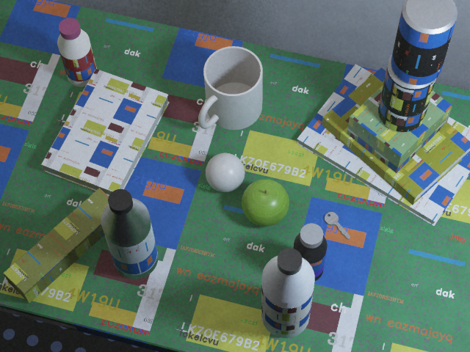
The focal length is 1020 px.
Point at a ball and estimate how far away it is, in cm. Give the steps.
Position in the image: (225, 172)
Edge pixels: (205, 172), (244, 172)
Apparent size = 244 - 205 = 39 px
Actual size ≈ 5.4 cm
Distance = focal length × actual size / apparent size = 1020 × 5.4 / 39 = 141.2 cm
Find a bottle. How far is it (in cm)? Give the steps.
Position in the image: (287, 293)
Edge pixels: (262, 291), (312, 294)
Apparent size = √((312 - 262)² + (294 - 291)²) = 50 px
Actual size ≈ 6.3 cm
Distance = focal length × actual size / apparent size = 1020 × 6.3 / 50 = 128.5 cm
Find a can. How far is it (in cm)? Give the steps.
Position in the image: (423, 39)
Edge pixels: (397, 35), (448, 45)
Apparent size = √((448 - 397)² + (45 - 35)²) = 52 px
Actual size ≈ 6.3 cm
Distance = focal length × actual size / apparent size = 1020 × 6.3 / 52 = 123.6 cm
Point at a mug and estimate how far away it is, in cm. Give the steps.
Position in the image: (233, 79)
Edge pixels: (229, 129), (232, 46)
Apparent size = √((232 - 229)² + (129 - 46)²) = 83 px
Actual size ≈ 12.5 cm
Distance = focal length × actual size / apparent size = 1020 × 12.5 / 83 = 153.6 cm
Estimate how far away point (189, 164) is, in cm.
150.9
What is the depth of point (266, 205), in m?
1.412
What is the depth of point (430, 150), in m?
1.468
